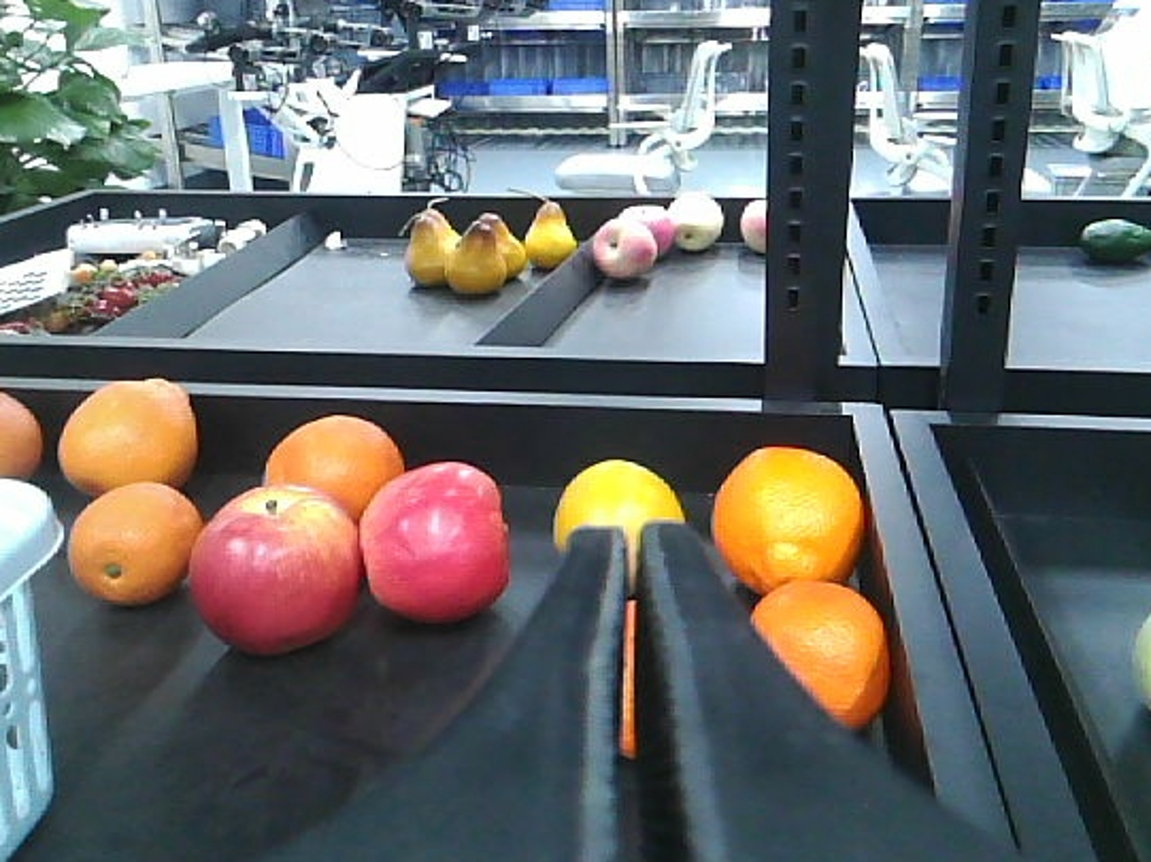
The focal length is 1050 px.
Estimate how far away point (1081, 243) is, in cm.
138.0
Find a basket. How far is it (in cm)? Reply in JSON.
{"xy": [3, 522], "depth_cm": 46.4}
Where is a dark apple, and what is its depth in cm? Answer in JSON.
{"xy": [277, 569], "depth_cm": 57.5}
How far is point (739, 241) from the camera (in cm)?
152.7
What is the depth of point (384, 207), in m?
1.575
